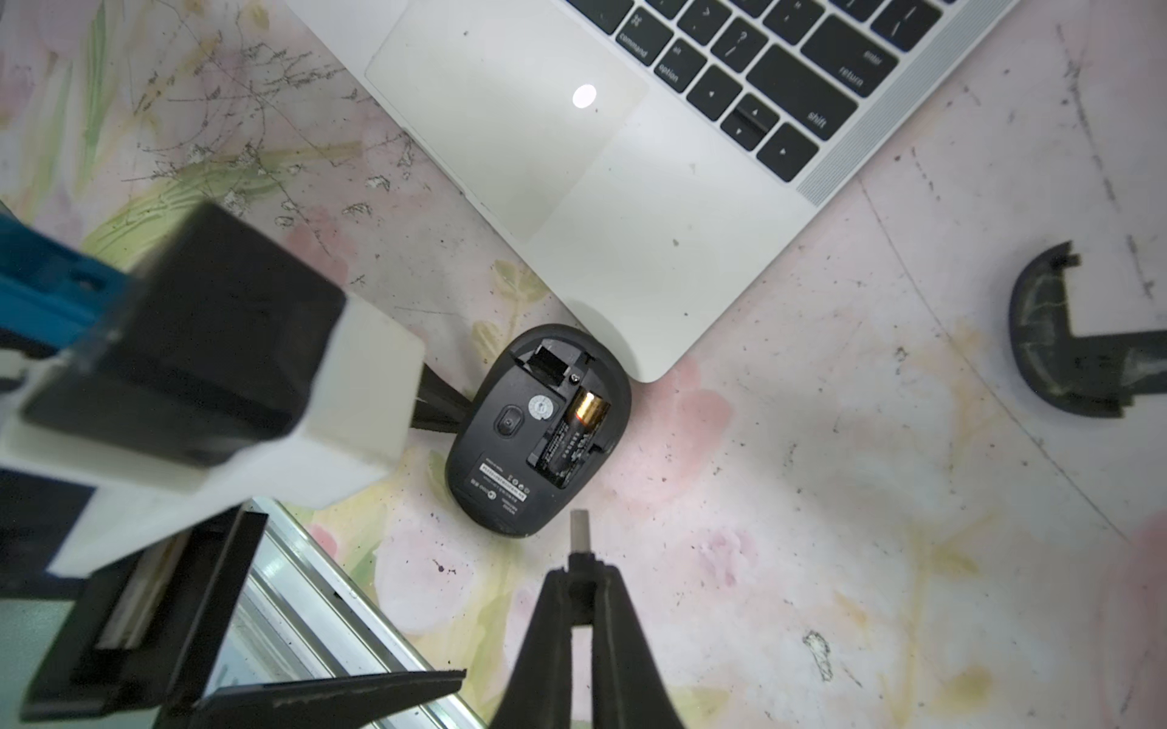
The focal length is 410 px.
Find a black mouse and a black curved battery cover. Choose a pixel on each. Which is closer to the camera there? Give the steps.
Black mouse: at (537, 429), depth ≈ 16.8 cm
Black curved battery cover: at (1060, 341), depth ≈ 13.7 cm
Compare the depths: 13.7 < 16.8
Closer: black curved battery cover
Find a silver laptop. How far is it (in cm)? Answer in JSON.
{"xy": [631, 189], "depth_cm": 17.7}
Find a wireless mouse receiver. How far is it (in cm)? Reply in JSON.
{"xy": [580, 537], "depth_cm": 9.5}
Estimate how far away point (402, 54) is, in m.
0.215
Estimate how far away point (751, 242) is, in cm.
16.2
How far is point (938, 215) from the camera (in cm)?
15.1
